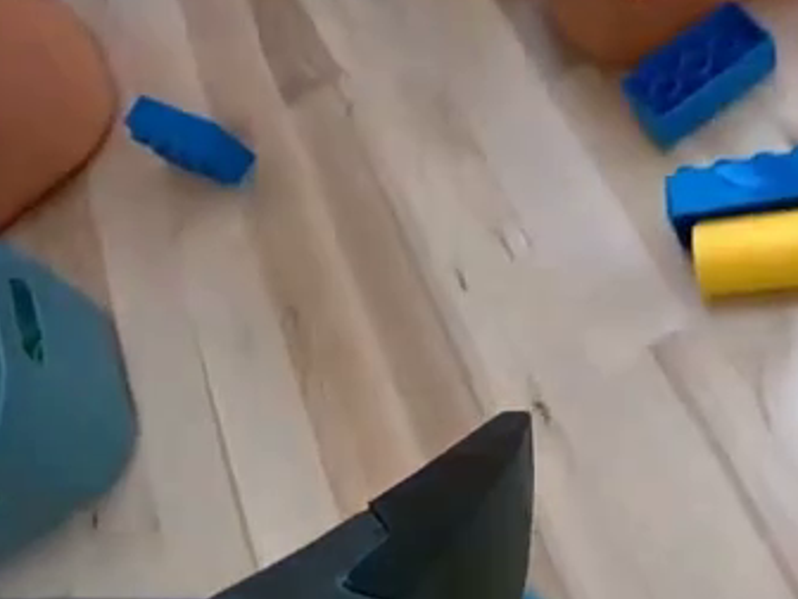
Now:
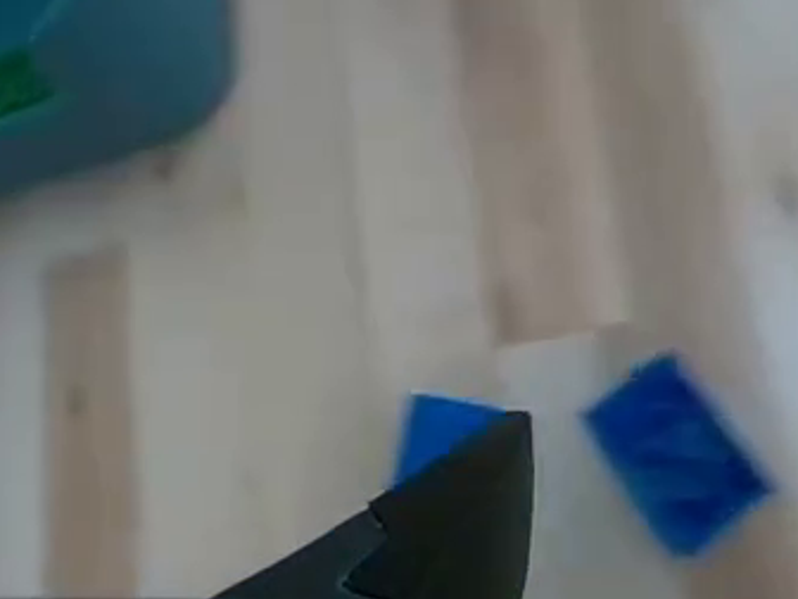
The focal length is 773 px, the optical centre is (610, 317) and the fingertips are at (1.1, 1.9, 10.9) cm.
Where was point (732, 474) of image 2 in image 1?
out of view
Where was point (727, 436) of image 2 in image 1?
out of view
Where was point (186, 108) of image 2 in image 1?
[106, 470]
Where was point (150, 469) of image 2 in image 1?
out of view
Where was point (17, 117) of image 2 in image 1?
out of view
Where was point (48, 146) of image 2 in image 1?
[0, 533]
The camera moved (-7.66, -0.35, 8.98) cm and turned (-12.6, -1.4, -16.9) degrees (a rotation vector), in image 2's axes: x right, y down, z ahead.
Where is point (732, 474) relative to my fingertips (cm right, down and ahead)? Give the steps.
Same point in image 1: out of view, so can't triangulate
Estimated depth ≈ 20.5 cm
Right of the camera = (x - centre x) × depth / focal length = (732 - 610) × 20.5 / 773 = 3.2 cm
Down from the camera = (y - centre y) × depth / focal length = (474 - 317) × 20.5 / 773 = 4.2 cm
From the fingertips = (right, down, depth) - fingertips = (3.2, 4.2, 20.5) - (1.1, 1.9, 10.9) = (2.1, 2.3, 9.6) cm
Would the fingertips close on that exact spot? no
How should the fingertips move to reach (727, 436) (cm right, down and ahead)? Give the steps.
Same point in image 1: out of view, so can't triangulate
Estimated depth ≈ 20.8 cm
Right of the camera = (x - centre x) × depth / focal length = (727 - 610) × 20.8 / 773 = 3.1 cm
Down from the camera = (y - centre y) × depth / focal length = (436 - 317) × 20.8 / 773 = 3.2 cm
From the fingertips = (right, down, depth) - fingertips = (3.1, 3.2, 20.8) - (1.1, 1.9, 10.9) = (2.0, 1.3, 9.9) cm
Would the fingertips close on that exact spot? no
